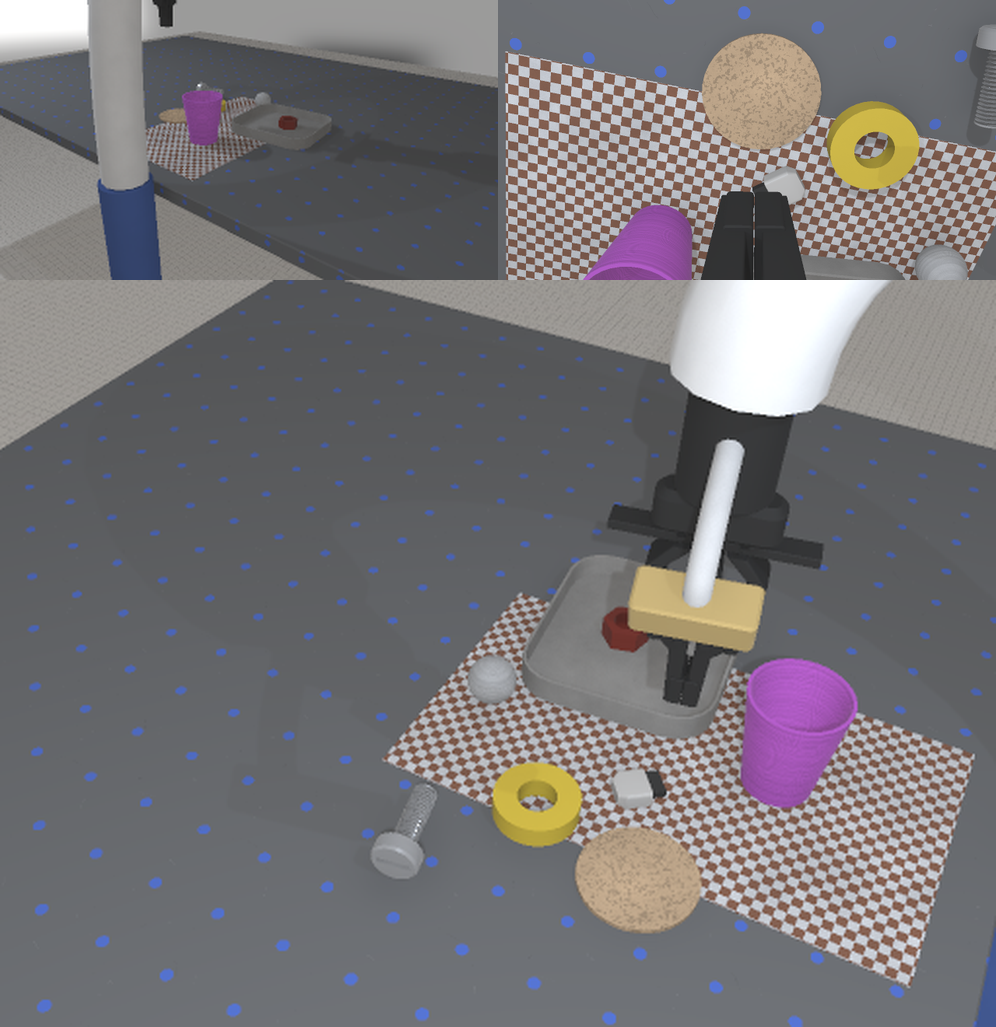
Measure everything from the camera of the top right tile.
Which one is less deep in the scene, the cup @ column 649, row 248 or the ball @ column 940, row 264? The cup is the nearer one.
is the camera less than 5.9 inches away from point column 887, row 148 No
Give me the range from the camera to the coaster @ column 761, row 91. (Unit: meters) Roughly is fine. It's roughly 0.34 meters from the lens.
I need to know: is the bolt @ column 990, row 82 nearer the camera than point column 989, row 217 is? Yes
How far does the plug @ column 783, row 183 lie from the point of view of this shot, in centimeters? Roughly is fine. 36 centimeters, roughly.
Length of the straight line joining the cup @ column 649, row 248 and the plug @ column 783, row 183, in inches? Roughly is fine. The distance is about 5 inches.
